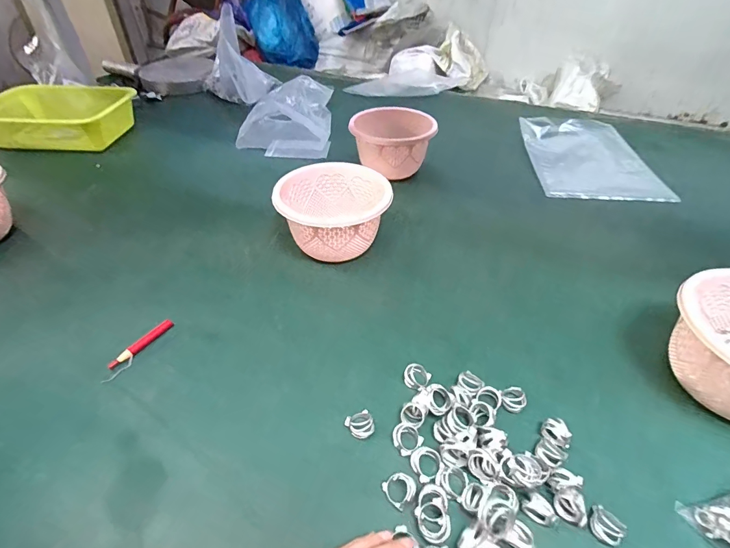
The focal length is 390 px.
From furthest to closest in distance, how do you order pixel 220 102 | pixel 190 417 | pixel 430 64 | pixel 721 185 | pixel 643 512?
pixel 430 64, pixel 220 102, pixel 721 185, pixel 190 417, pixel 643 512

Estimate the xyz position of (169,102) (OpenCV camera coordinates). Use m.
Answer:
(-0.485, -0.425, 0.960)

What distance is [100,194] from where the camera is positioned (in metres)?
0.66

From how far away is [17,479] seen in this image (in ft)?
1.05

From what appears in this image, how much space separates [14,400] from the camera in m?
0.37

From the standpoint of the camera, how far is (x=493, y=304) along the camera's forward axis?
0.46 metres

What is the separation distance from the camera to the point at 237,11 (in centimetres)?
158.9

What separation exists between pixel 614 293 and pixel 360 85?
0.82m

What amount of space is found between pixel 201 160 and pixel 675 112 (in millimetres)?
1768

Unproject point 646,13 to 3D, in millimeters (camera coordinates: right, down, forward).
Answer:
(1028, -952, 1415)

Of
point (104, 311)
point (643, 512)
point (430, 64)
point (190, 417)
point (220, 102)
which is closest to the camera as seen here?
point (643, 512)

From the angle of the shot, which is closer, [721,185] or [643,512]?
[643,512]

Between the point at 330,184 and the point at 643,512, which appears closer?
the point at 643,512

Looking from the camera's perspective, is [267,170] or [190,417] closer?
[190,417]

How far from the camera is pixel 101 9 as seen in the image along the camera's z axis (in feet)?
6.39

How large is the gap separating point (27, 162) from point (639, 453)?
37.98 inches

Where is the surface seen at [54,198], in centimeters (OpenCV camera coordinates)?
(-50.3, -12.3, 62.8)

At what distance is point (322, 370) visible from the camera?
0.40 m

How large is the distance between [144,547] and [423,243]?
17.28 inches

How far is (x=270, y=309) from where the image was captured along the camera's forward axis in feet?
1.56

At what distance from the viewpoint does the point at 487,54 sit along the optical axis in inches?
65.92

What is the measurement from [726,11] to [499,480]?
185.8 centimetres

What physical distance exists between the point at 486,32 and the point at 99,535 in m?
1.95
